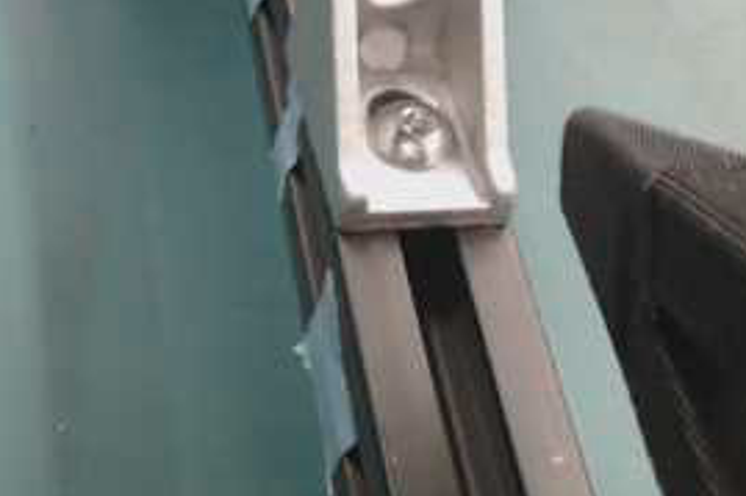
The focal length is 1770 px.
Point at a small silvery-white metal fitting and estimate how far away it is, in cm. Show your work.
Position in the image: (397, 37)
Endpoints: (289, 47), (502, 41)
Span in the image = sqrt((502 - 289)^2 + (47 - 41)^2) = 213 px
Physical span: about 2.4 cm
Distance = focal length * physical span / span in the image = 1770 * 2.4 / 213 = 19.9 cm
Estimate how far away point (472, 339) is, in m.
0.178
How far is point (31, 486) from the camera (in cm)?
19.9
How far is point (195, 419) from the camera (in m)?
0.208
